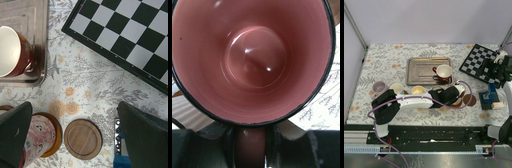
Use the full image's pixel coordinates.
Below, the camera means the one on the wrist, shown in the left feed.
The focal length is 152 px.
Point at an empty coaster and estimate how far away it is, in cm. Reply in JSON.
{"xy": [82, 139], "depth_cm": 33.5}
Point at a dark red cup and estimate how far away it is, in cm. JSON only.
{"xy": [6, 52], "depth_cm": 38.5}
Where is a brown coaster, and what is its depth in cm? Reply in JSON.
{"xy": [60, 130], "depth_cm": 35.4}
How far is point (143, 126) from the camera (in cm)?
9.2
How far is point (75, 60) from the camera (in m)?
0.351
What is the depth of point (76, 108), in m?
0.348
